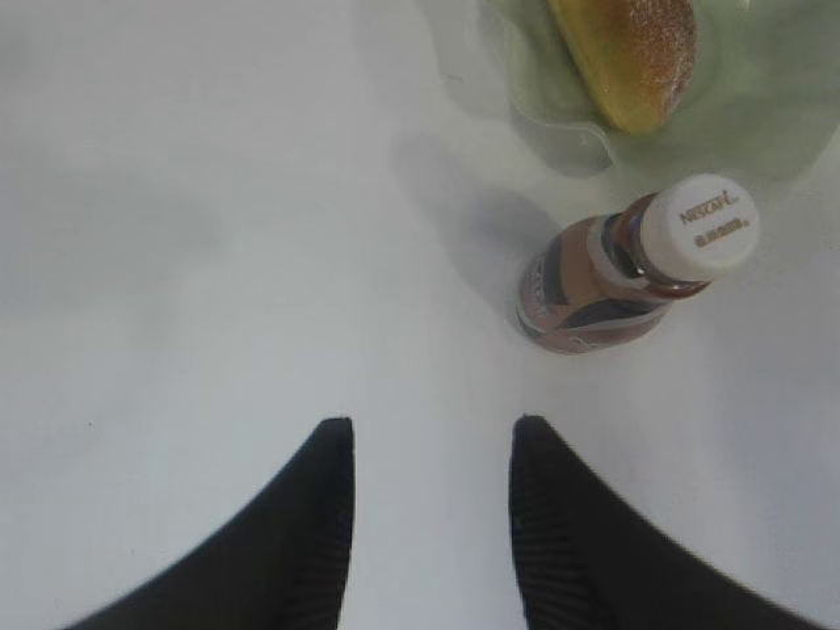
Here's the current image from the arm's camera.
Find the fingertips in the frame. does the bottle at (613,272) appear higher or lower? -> The bottle at (613,272) is higher in the frame.
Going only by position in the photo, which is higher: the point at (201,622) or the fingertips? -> In the photo, the fingertips appear higher than the point at (201,622).
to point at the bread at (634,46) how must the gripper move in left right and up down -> Jog 10.2 cm to the right and 7.2 cm up.
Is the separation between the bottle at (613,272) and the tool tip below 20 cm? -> yes
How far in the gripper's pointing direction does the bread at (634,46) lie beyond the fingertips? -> About 24.6 cm along the axis.
